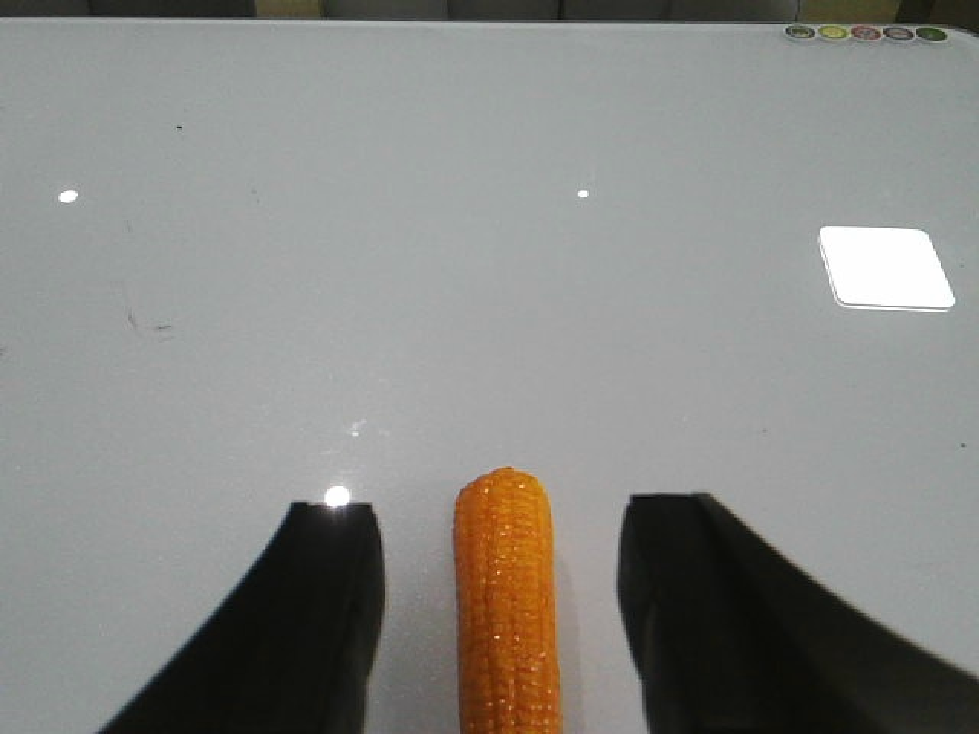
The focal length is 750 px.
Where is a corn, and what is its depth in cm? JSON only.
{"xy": [505, 539], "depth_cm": 31.6}
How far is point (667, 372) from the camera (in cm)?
42.9
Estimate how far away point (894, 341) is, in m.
0.442
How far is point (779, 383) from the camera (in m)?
0.423
